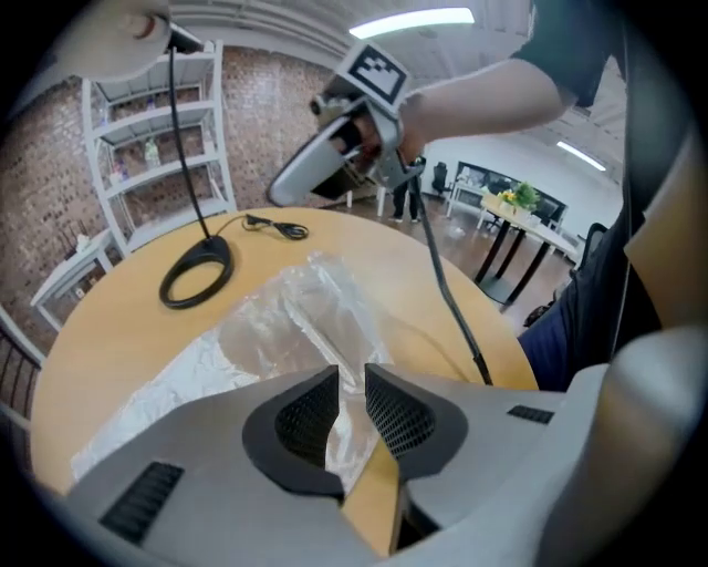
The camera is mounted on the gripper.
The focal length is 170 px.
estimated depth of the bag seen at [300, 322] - 0.190 meters
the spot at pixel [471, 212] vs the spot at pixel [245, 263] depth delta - 3.261 meters
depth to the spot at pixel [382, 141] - 0.127 meters
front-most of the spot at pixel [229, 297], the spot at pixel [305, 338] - the spot at pixel [305, 338]
